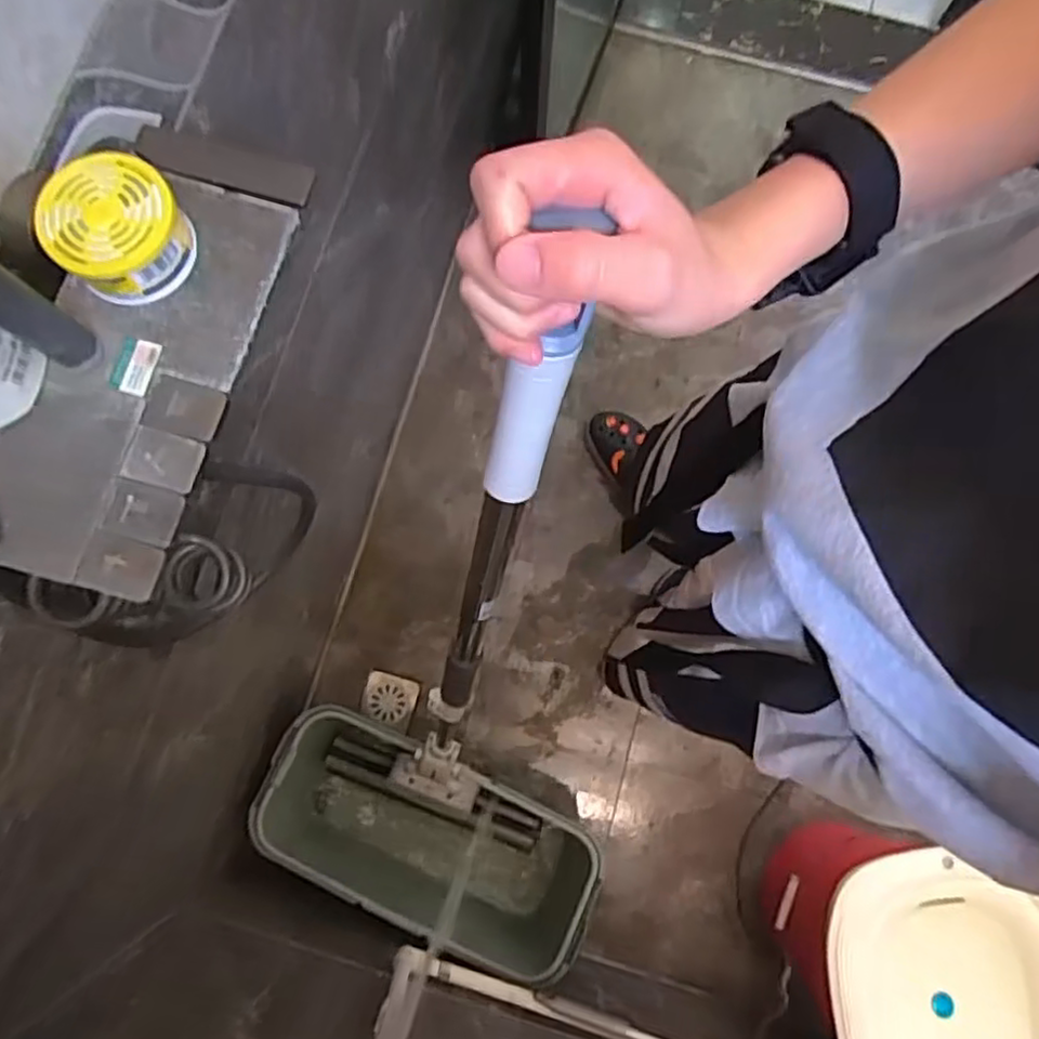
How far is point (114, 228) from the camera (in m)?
0.365
